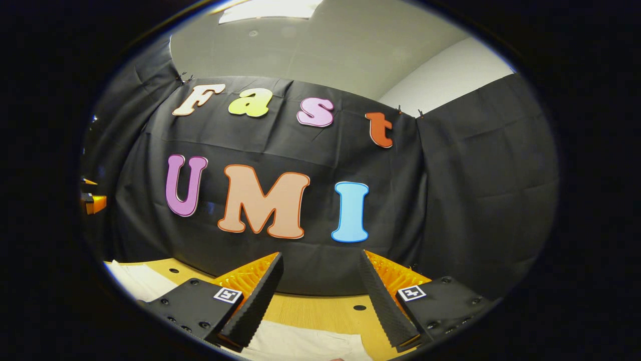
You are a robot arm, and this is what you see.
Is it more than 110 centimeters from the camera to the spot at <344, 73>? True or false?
true
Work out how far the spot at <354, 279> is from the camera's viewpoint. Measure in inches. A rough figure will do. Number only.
23
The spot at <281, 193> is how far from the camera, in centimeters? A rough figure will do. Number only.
59
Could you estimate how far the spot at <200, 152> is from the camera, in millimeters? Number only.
530
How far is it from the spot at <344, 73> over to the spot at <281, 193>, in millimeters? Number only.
2016
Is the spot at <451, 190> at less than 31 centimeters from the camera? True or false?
false
